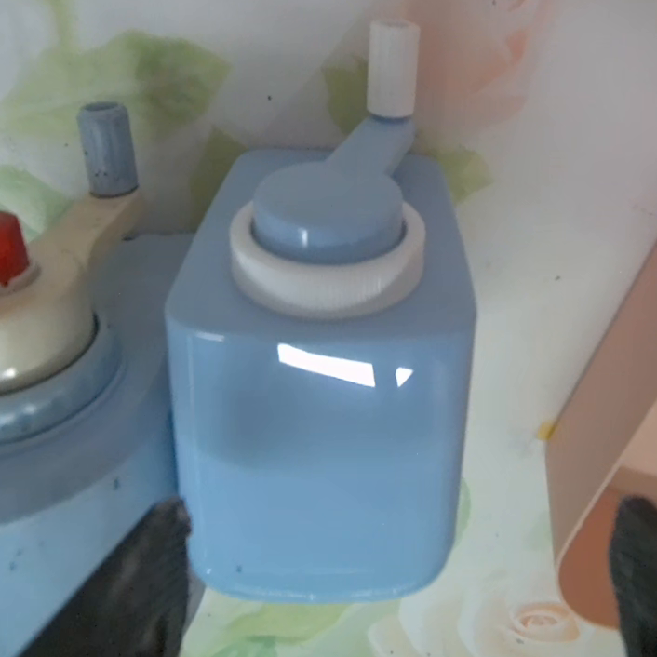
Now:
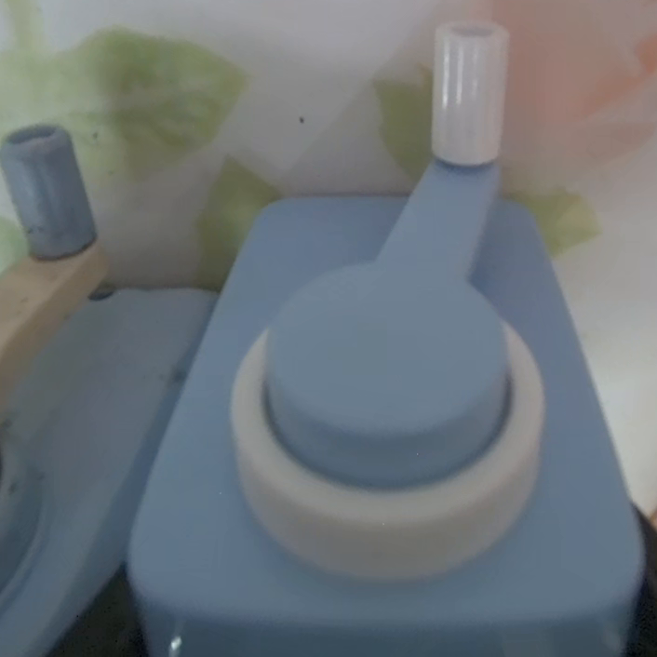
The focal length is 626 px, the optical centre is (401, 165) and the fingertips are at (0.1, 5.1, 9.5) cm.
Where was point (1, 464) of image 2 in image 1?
[98, 319]
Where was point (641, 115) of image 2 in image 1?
[515, 89]
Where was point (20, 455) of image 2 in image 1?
[106, 316]
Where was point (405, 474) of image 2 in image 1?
[338, 258]
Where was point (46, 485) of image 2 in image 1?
[122, 335]
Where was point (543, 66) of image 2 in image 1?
[442, 54]
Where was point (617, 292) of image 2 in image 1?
[509, 229]
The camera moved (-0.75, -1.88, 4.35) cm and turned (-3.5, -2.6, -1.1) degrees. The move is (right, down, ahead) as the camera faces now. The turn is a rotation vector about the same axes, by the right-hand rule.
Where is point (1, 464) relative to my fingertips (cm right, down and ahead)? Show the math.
Same point in image 1: (98, 319)
Lens distortion: small
Corrected for the turn = (98, 319) rotated by (3.5, 2.6, 1.1) degrees = (133, 271)
Shift in y = 271 - 464 = -193 px
Pixels from centre = 271 - 165 = 106 px
Depth = (focal length · move down - pixels from centre · move ahead) / shift = (626 · (-1.88) - 106 · 4.35) / (-193) = (-1176.88 - 461.1) / (-193) = -1637.98 / (-193) = 8.5 cm
Right of the camera ≈ -5.4 cm
Down from the camera ≈ 3.8 cm
Offset = (right, down, depth) - fingertips = (-5.4, 3.8, 8.5) - (0.1, 5.1, 9.5) = (-5.5, -1.3, -1.0) cm
Between the fingers? no
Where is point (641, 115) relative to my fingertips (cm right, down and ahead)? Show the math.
Same point in image 1: (515, 89)
Lens distortion: small
Corrected for the turn = (515, 89) rotated by (3.5, 2.6, 1.1) degrees = (548, 51)
Shift in x = 548 - 641 = -93 px
Pixels from centre = 548 - 401 = 147 px
Depth = (focal length · move right - pixels from centre · move ahead) / shift = (626 · (-0.75) - 147 · 4.35) / (-93) = (-469.5 - 639.45) / (-93) = -1108.95 / (-93) = 11.9 cm
Right of the camera = (x - centre x) · depth / focal length = (641 - 401) · 11.9 / 626 = 4.6 cm
Down from the camera = (y - centre y) · depth / focal length = (115 - 165) · 11.9 / 626 = -1.0 cm
Offset = (right, down, depth) - fingertips = (4.6, -1.0, 11.9) - (0.1, 5.1, 9.5) = (4.5, -6.1, 2.4) cm
Between the fingers? no
